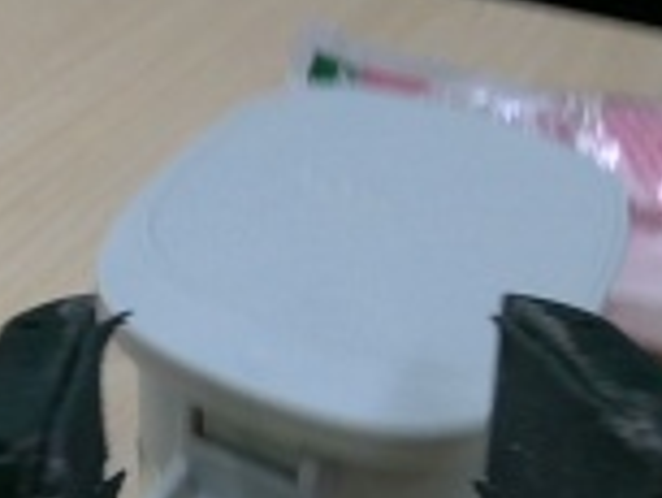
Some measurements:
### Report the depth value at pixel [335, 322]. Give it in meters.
around 0.132 meters

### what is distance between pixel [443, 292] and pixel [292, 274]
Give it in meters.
around 0.022 meters

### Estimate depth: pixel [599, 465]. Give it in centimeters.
around 7.8 centimeters

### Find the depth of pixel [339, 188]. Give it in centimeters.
around 15.9 centimeters

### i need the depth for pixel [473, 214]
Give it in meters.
around 0.156 meters

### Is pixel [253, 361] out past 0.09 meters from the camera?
yes

